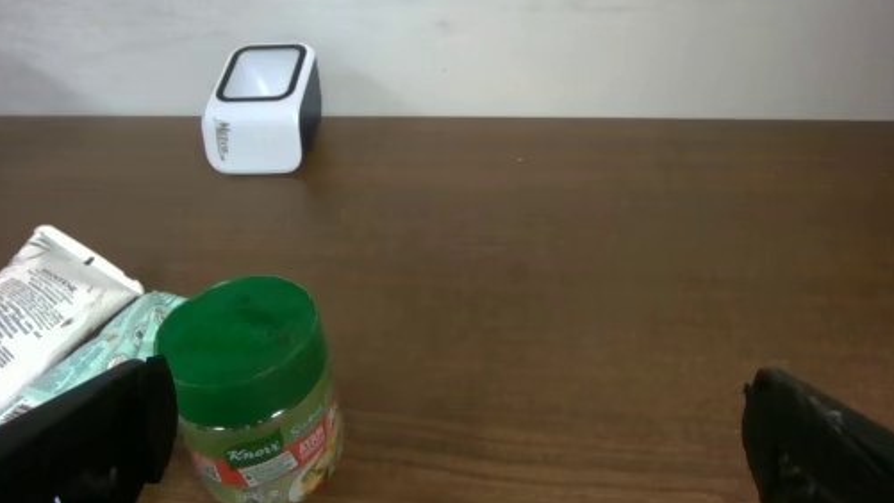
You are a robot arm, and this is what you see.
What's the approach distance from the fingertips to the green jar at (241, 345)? 109 millimetres.
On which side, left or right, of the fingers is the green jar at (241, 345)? Left.
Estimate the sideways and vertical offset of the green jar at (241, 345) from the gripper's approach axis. 81 millimetres to the left / 81 millimetres down.
